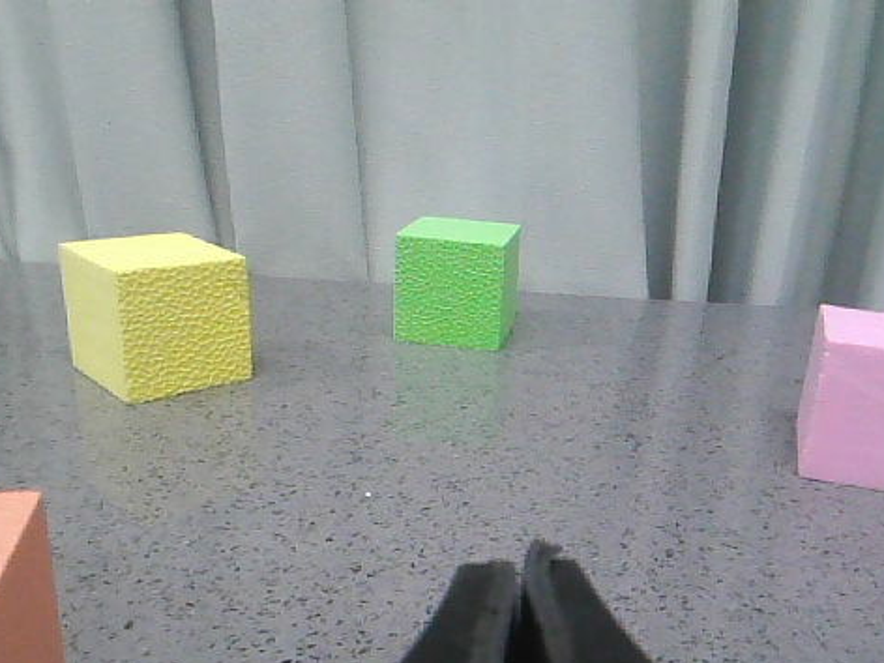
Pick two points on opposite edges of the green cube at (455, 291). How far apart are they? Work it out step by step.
Actual span ≈ 7.3 cm
Edges: (452, 345), (459, 220)
Span in pixels = √((459 - 452)² + (345 - 220)²) = 125 px
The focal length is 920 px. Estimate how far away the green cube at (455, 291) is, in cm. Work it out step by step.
Depth = focal length × actual span / span in pixels = 920 × 7.3 / 125 = 53.7 cm
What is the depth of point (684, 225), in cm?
63.9
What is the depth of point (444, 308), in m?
0.51
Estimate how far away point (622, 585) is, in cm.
29.5
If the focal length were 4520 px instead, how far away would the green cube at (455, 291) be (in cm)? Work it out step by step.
Depth = focal length × actual span / span in pixels = 4520 × 7.3 / 125 = 264.0 cm
